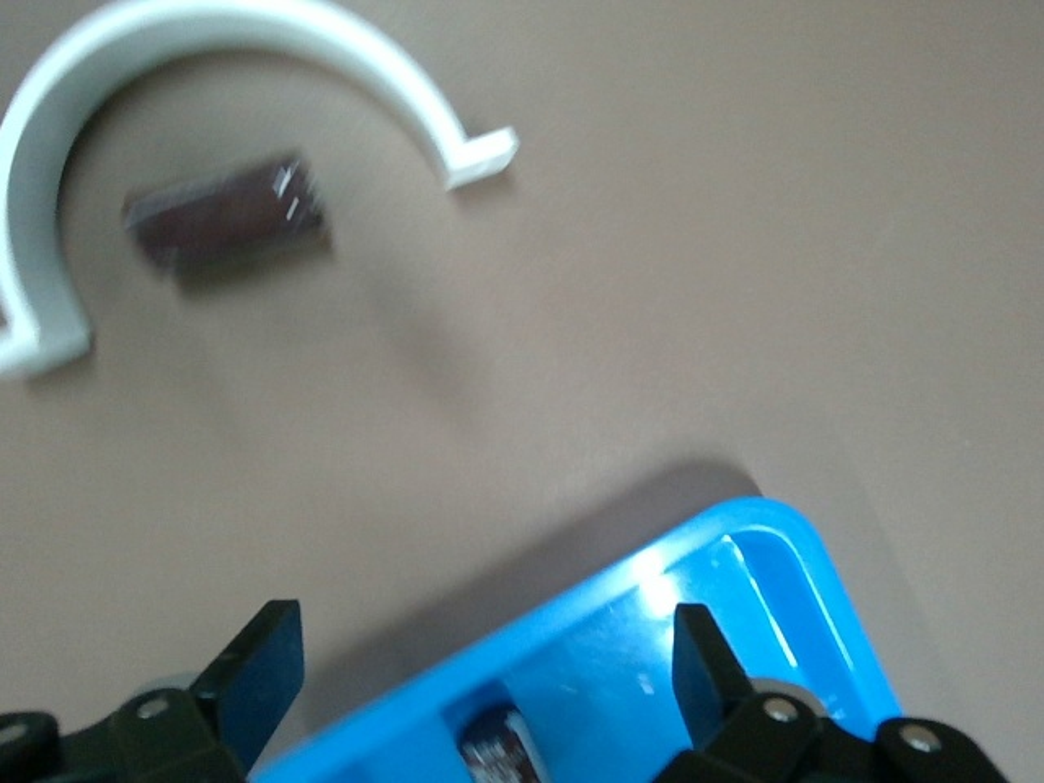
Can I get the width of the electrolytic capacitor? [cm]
2.7 cm

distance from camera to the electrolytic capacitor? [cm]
21.5 cm

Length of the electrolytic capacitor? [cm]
6.2 cm

